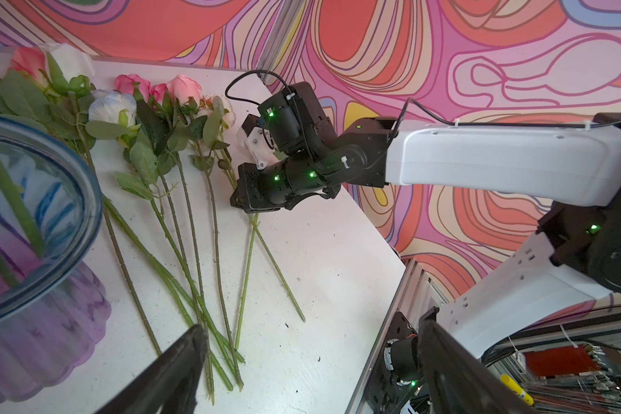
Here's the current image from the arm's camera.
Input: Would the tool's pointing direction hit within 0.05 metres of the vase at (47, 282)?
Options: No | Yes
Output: No
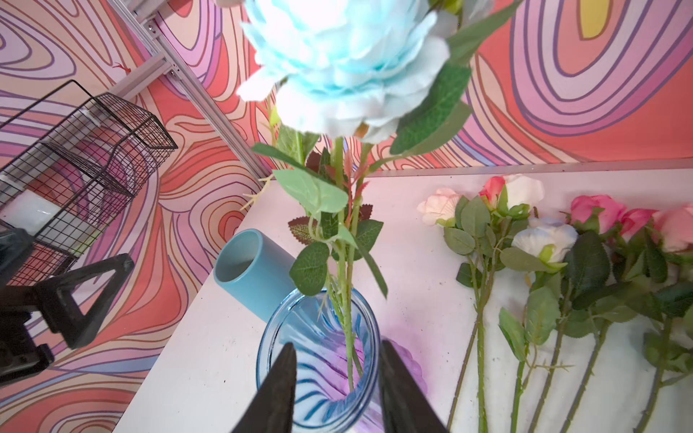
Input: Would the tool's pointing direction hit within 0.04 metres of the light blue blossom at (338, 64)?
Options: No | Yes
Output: No
